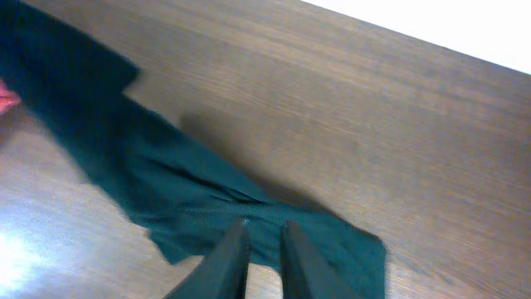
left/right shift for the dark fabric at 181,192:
Left by 12 cm
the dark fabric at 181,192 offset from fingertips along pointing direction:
26 cm
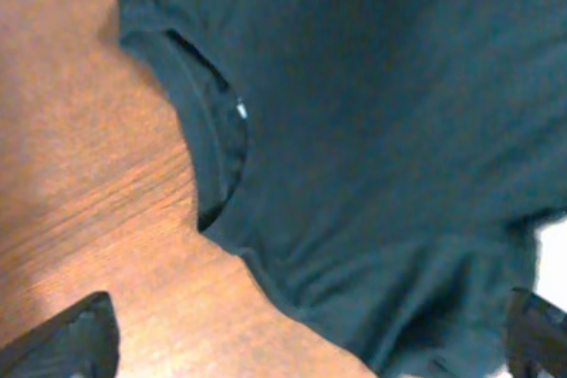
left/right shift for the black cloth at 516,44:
Right by 15 cm
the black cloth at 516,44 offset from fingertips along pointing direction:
27 cm
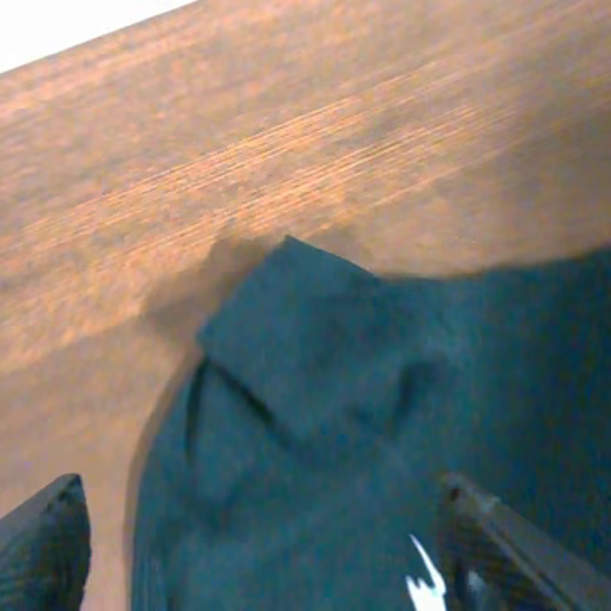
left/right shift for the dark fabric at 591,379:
Right by 15 cm
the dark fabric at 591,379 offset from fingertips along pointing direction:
14 cm
